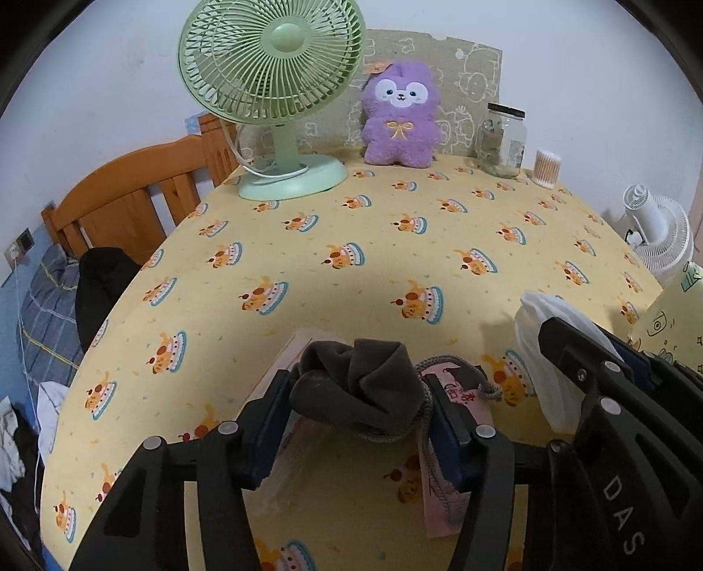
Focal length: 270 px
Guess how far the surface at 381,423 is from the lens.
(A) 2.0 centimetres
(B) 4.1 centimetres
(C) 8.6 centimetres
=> (C) 8.6 centimetres
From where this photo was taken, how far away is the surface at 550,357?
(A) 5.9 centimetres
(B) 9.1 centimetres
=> (B) 9.1 centimetres
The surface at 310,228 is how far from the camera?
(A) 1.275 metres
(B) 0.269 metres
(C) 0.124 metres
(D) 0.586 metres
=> (B) 0.269 metres
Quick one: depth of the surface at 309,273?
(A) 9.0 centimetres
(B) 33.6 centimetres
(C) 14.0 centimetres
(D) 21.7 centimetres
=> (D) 21.7 centimetres
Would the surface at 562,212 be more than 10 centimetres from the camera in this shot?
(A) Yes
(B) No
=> (A) Yes
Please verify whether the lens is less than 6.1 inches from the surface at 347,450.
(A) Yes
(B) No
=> (A) Yes
